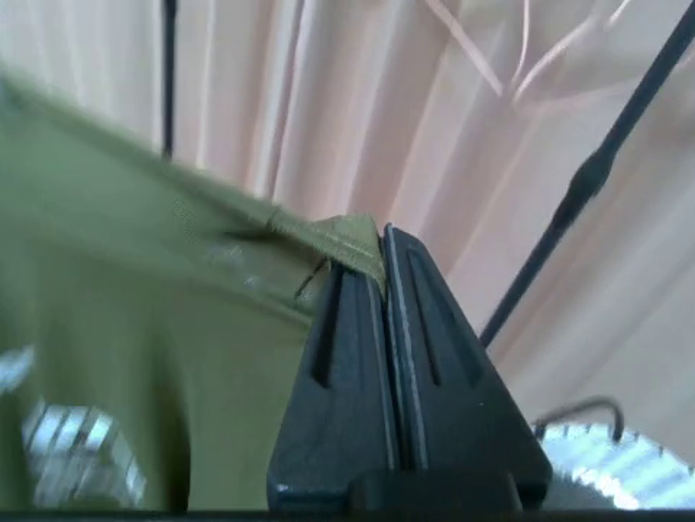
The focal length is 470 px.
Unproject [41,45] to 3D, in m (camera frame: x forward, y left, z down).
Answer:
(1.194, 0.785, -0.552)

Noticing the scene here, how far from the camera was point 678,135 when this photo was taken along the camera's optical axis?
0.749 m

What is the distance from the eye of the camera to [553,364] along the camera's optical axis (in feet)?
3.660

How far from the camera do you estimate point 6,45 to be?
1231 mm

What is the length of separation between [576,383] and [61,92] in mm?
1533

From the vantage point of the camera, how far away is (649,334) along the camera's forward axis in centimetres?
97.3

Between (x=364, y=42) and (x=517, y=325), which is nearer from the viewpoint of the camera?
(x=364, y=42)

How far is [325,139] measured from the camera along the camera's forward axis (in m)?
1.003

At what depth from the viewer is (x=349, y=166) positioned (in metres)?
1.011

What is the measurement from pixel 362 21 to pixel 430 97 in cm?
18.0

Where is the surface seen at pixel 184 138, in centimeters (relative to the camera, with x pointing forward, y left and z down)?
(118.5, 41.0, -30.8)

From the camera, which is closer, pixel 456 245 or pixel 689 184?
pixel 689 184

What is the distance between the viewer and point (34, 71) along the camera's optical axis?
125.5cm

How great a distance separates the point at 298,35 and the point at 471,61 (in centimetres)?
32.8

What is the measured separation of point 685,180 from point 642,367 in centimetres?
45.0

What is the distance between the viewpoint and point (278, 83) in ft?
3.198

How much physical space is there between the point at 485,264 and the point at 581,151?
0.305m

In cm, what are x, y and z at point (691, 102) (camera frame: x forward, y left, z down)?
(71.7, -52.3, -24.1)

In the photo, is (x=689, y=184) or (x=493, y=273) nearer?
(x=689, y=184)

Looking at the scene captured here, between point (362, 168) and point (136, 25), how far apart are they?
0.587 m

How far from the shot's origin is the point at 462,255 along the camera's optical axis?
1030 millimetres
